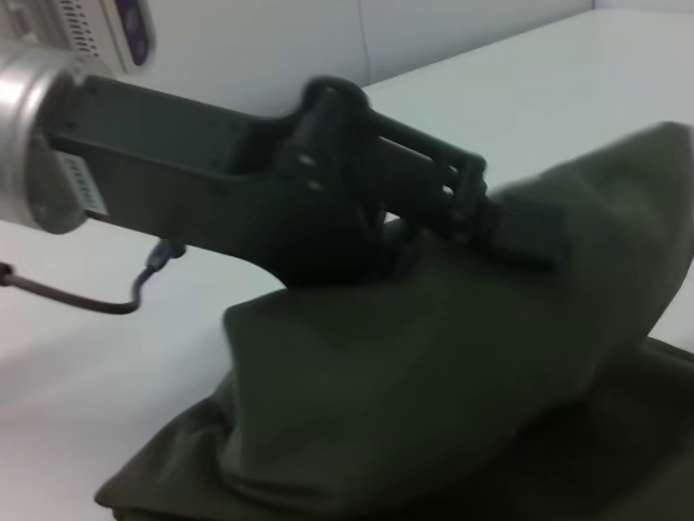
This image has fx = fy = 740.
A string stretched from the surface at x=16, y=424 to the surface at x=186, y=387 would measure nine centimetres.
A string stretched from the surface at x=150, y=469 to the surface at x=187, y=359 would measure ten centimetres.
A string stretched from the surface at x=121, y=349 to the surface at x=67, y=421 would measure six centimetres.
The distance from the camera to the surface at x=67, y=421 is thirty-nine centimetres.
Along the camera's viewing axis, the surface at x=186, y=387 is thirty-nine centimetres out.
The estimated depth of the surface at x=121, y=349 from the camera is forty-four centimetres.
